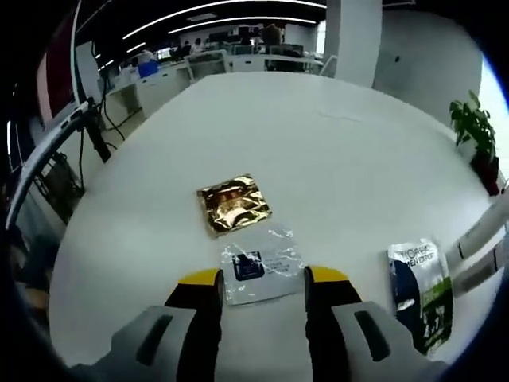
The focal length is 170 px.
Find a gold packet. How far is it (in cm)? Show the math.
Location: (234, 203)
Edge pixels: (206, 213), (261, 195)
Size in the image = √((261 − 206)² + (213 − 195)²) = 58 px
Physical size ≈ 6.0 cm
Depth = focal length × physical size ÷ size in the image = 170 × 6.0 ÷ 58 = 17.6 cm
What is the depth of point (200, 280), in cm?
8.6
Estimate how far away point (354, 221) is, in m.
0.151
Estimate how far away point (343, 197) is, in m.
0.172
